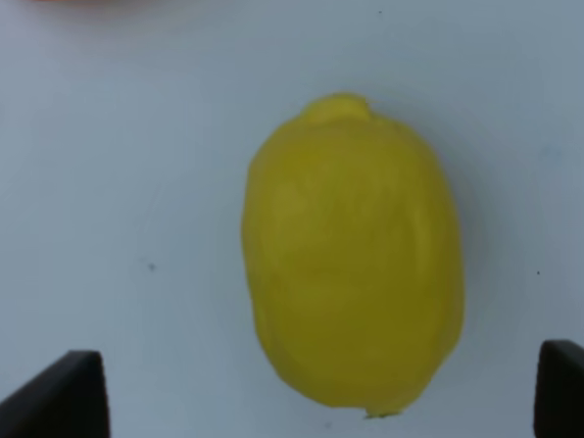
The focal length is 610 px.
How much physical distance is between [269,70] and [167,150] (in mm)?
41

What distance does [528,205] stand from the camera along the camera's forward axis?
20.0 centimetres

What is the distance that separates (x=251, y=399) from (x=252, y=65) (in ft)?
0.363

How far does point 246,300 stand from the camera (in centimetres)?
20.5

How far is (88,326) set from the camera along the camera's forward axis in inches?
8.06

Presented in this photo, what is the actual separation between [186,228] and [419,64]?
0.091 meters

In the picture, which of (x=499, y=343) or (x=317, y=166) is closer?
(x=317, y=166)

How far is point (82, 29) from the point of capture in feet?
0.628

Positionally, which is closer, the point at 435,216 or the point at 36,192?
the point at 435,216

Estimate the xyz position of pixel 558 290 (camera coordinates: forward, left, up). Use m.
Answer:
(0.204, -0.088, -0.024)

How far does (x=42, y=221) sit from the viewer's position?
0.653ft

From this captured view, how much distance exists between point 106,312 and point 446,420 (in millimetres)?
119

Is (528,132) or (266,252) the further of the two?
(528,132)

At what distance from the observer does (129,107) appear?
19.6cm

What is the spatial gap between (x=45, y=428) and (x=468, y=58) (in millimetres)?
158

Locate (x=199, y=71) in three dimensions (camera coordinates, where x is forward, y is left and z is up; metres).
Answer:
(0.195, 0.029, 0.046)

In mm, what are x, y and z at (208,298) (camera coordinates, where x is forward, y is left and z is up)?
(205, 28, -27)

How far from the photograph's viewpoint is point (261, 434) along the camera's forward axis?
0.211 metres

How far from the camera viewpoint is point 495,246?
20.1 cm

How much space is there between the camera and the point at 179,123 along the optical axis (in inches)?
7.76

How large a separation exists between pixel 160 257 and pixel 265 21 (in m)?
0.083
